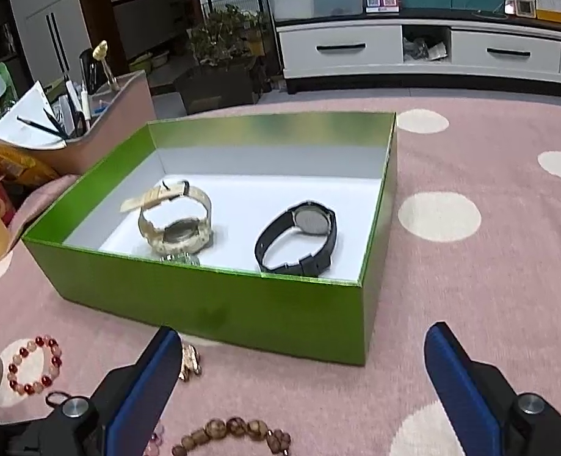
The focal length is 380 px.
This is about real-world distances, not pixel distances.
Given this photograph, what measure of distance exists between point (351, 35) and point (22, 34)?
8.611 feet

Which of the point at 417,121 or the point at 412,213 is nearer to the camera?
the point at 412,213

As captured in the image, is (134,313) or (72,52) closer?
(134,313)

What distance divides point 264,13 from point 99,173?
1.859 metres

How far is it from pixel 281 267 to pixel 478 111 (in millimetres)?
365

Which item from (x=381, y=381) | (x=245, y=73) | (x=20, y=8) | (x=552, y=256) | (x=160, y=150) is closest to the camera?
(x=381, y=381)

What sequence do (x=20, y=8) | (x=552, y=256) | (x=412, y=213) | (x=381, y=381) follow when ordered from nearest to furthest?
(x=381, y=381)
(x=552, y=256)
(x=412, y=213)
(x=20, y=8)

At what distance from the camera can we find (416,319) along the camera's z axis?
22.7 centimetres

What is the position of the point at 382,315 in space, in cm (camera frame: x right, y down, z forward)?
(6.6, 5.7, 23.6)

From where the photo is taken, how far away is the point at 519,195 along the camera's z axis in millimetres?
301

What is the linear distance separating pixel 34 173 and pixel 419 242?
0.507 m

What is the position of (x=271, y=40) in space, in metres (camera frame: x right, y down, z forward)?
(-0.059, -1.015, 1.865)

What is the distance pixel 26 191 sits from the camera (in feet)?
1.662

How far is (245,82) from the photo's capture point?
170.8 centimetres

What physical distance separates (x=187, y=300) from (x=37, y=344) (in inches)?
6.56

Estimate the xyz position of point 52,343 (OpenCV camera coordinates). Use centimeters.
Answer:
(-18.7, 9.2, 25.5)

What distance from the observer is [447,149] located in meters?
0.381

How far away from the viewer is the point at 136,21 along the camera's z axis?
2.774 metres

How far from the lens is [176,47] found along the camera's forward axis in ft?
11.311

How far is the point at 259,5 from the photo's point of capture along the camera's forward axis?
1.849m

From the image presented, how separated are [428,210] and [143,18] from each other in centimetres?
345.6

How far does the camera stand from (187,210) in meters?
0.374

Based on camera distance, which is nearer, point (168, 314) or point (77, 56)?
point (168, 314)
